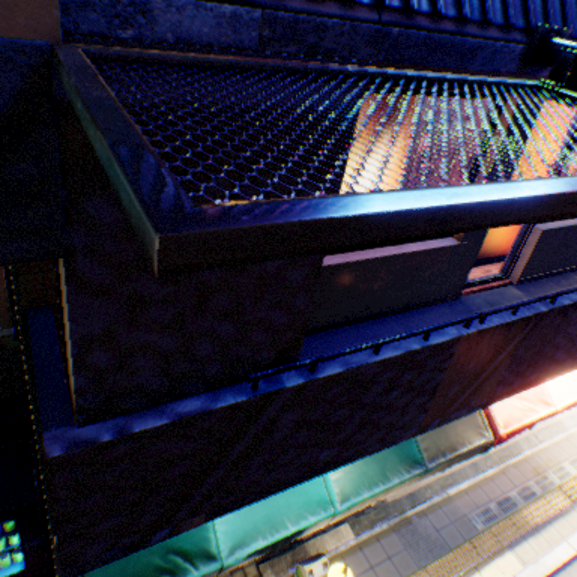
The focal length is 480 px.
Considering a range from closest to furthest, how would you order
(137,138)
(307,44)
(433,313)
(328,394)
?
1. (137,138)
2. (307,44)
3. (328,394)
4. (433,313)

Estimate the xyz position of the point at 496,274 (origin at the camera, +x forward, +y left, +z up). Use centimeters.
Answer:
(673, -291, 22)

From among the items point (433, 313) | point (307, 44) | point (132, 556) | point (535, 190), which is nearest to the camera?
point (535, 190)

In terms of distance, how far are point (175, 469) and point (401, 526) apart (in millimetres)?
6609

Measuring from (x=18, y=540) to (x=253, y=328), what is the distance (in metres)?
5.19

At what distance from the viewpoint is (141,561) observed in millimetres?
4599

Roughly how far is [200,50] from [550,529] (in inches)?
391

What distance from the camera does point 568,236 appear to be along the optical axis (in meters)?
6.55

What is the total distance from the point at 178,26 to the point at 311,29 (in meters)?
0.55

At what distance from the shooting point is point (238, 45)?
1748mm

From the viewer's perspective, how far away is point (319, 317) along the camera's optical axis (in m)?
4.94

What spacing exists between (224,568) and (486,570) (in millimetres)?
5214

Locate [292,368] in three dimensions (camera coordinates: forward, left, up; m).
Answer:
(2.98, -0.02, -0.48)

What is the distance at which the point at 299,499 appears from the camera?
532 cm

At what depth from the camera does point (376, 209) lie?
80cm

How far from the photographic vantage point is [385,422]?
12.9 ft

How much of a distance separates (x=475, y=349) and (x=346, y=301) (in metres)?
1.43

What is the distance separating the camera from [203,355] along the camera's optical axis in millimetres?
2652

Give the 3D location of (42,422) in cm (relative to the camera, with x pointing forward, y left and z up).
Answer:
(251, 125, -67)

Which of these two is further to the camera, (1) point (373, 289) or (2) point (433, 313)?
(2) point (433, 313)

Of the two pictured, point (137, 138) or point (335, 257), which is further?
point (335, 257)

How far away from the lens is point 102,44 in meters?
1.53

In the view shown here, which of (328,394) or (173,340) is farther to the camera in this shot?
(328,394)
